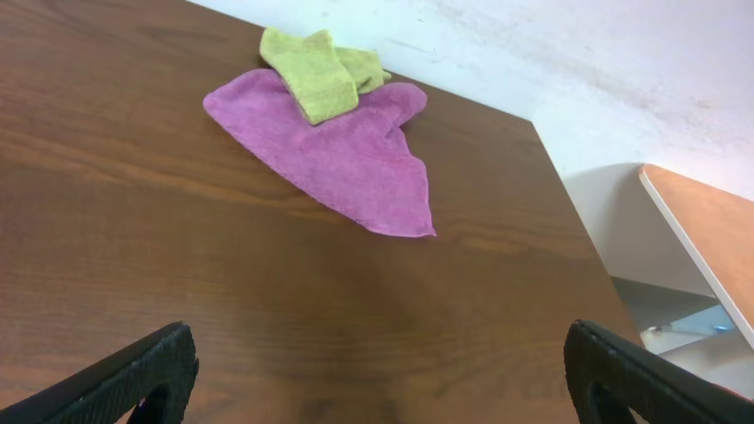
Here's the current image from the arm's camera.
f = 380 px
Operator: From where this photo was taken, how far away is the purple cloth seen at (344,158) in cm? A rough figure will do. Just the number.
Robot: 48
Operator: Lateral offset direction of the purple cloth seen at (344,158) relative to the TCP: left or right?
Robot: left
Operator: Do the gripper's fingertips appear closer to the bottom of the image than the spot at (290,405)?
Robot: no
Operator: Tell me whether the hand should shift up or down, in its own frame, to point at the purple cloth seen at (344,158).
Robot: down
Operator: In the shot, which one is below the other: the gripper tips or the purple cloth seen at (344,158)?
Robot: the gripper tips
